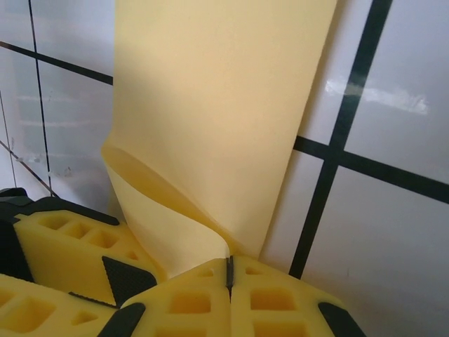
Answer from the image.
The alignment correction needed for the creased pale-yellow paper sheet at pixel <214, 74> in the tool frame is 0.5 cm to the left and 6.1 cm up.
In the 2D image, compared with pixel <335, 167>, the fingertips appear lower.
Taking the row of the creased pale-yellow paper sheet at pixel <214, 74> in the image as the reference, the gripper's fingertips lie below it.
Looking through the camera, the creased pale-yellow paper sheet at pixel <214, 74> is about 8.9 cm away.
